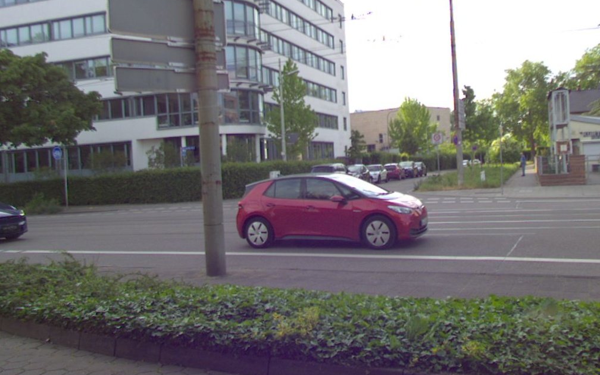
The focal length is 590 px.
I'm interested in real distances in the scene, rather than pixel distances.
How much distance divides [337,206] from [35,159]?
50.5 m

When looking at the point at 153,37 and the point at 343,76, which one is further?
the point at 343,76

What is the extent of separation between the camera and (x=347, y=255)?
11.7m

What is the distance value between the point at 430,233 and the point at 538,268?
4.74 m

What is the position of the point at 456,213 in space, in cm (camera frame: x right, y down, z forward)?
(499, 79, 1865)

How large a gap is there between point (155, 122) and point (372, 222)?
33345mm

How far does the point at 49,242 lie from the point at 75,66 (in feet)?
109

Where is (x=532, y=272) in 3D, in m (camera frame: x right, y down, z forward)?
(3.55, 1.27, 8.90)

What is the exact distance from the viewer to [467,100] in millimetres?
38572

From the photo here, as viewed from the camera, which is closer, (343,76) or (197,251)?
(197,251)

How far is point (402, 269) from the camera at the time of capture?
9.85 metres

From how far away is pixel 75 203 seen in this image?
116 feet

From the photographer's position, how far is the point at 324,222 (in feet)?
40.1

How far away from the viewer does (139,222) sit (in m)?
23.1

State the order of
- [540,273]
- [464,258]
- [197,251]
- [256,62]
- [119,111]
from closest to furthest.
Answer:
[540,273], [464,258], [197,251], [256,62], [119,111]

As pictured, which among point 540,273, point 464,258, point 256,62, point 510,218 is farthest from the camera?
point 256,62

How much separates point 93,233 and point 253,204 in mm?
8522

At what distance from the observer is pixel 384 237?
1193 centimetres

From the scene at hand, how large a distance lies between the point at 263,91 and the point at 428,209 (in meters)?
26.1

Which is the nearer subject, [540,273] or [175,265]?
[540,273]

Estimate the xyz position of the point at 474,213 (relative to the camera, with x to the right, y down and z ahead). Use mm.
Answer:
(5399, 771, 18035)

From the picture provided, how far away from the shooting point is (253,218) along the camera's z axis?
511 inches

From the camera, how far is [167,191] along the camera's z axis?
3287 cm
